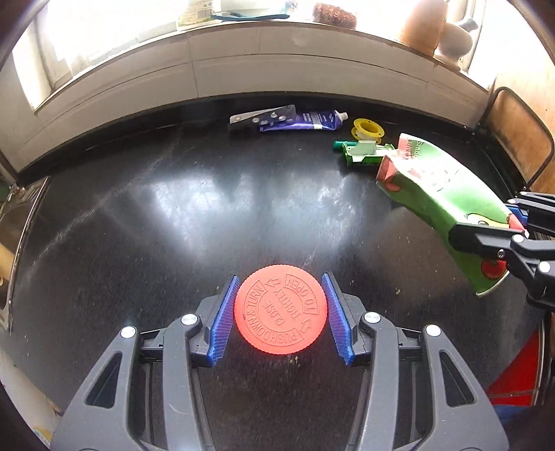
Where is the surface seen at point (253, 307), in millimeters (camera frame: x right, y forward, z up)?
(-12, 100, -41)

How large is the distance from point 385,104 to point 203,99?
33.8cm

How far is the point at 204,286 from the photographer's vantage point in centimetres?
19.1

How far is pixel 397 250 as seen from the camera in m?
0.214

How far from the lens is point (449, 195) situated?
0.351ft

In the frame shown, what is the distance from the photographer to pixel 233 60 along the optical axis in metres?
0.260

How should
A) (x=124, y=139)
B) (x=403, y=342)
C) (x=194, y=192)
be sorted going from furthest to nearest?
1. (x=124, y=139)
2. (x=194, y=192)
3. (x=403, y=342)

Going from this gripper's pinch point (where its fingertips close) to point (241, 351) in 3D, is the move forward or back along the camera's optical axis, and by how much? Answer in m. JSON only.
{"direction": "forward", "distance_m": 0.031}

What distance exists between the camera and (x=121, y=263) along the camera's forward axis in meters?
0.197

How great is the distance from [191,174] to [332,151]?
20.2cm

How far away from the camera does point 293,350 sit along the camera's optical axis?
90 millimetres

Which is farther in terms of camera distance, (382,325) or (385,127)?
(385,127)

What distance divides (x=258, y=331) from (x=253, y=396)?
0.108m

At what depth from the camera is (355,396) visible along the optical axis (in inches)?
5.44

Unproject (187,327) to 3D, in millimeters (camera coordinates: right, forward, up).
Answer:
(-34, 69, -39)

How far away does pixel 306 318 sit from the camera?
0.097 m

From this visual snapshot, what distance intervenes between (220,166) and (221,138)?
65 millimetres

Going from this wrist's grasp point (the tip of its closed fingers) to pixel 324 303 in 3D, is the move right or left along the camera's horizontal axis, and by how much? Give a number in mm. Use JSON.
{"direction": "right", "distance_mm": 23}

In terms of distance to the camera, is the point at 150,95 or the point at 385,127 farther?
the point at 385,127

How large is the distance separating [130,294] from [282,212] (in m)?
0.194

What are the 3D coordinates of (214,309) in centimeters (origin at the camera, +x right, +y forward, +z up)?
(-2.8, 8.5, -3.7)

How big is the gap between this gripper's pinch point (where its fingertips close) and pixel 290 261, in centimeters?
7.7

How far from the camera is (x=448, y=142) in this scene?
0.352m

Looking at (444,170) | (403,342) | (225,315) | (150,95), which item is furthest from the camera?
(150,95)

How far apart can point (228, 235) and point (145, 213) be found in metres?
0.119

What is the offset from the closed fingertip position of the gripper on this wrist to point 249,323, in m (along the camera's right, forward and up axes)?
(-0.014, -0.035, -0.013)

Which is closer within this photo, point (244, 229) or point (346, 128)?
point (244, 229)
